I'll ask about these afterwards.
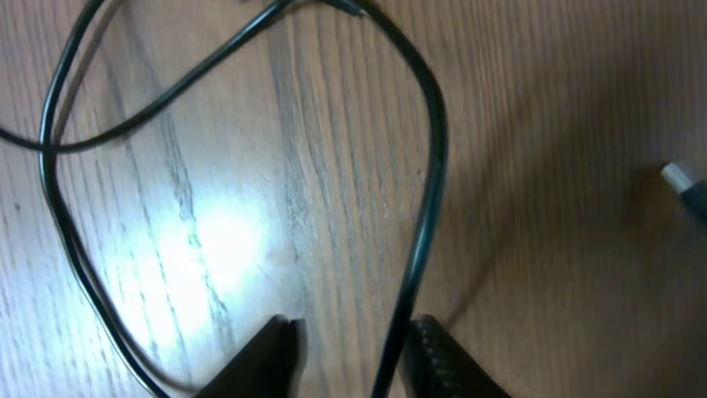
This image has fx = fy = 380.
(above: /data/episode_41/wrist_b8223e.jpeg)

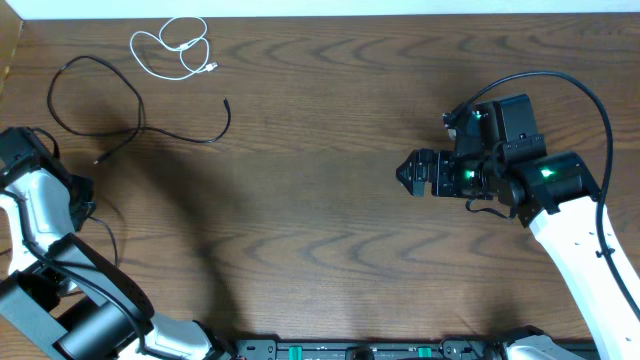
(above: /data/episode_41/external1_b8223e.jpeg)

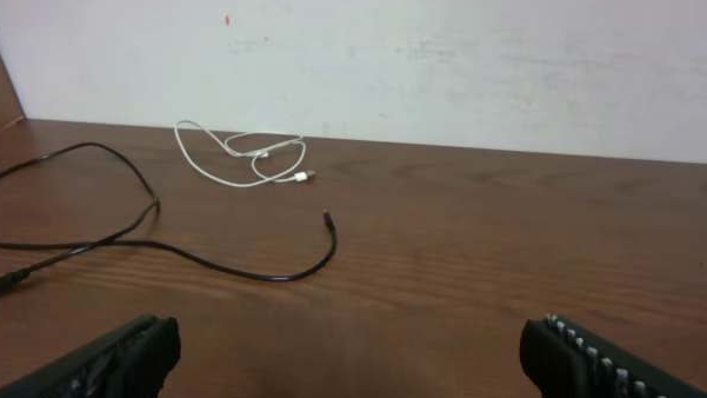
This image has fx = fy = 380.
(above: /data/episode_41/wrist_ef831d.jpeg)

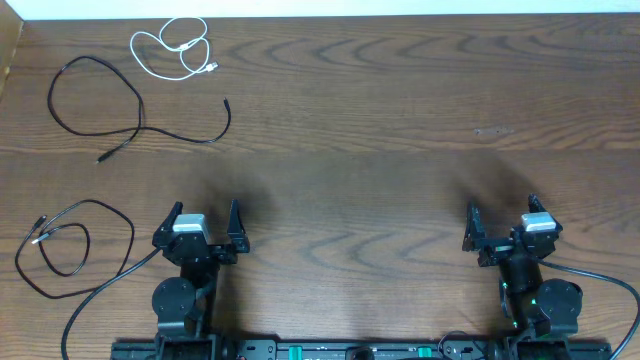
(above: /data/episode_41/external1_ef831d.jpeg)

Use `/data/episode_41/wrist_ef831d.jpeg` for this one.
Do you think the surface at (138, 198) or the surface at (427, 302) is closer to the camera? The surface at (427, 302).
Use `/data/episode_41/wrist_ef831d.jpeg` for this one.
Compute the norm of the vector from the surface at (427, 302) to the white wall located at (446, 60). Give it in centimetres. Approx. 36.9 centimetres.
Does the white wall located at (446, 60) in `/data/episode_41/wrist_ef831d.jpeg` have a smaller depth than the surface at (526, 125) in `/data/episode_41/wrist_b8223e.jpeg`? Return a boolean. False
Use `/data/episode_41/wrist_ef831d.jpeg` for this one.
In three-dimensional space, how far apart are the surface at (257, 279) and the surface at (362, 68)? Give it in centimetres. Approx. 35.6 centimetres.
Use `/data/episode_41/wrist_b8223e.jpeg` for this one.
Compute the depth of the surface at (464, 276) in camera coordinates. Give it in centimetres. Approx. 17.8 centimetres.
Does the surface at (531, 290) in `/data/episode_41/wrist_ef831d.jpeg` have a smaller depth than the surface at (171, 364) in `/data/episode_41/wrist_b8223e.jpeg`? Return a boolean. False
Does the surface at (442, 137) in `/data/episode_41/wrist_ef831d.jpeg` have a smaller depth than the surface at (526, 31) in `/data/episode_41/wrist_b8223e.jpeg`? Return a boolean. False
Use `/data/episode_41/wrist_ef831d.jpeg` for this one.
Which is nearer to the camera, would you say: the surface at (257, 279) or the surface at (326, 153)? The surface at (257, 279).
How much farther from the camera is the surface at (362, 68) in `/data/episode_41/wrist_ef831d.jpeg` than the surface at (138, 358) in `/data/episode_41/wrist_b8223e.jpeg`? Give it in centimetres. 37.2 centimetres.
